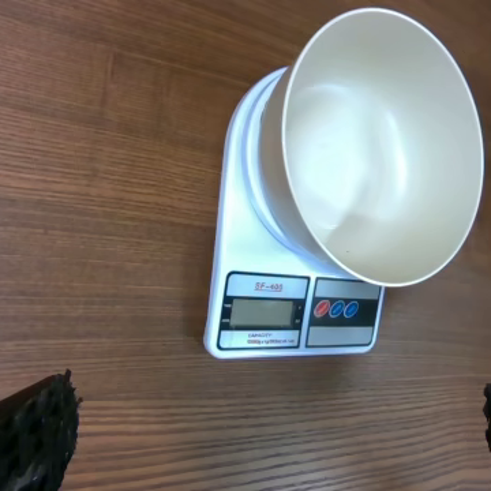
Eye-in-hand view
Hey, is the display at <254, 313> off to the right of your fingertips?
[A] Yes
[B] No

[B] No

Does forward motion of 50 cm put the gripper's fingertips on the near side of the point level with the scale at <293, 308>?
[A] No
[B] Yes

[A] No

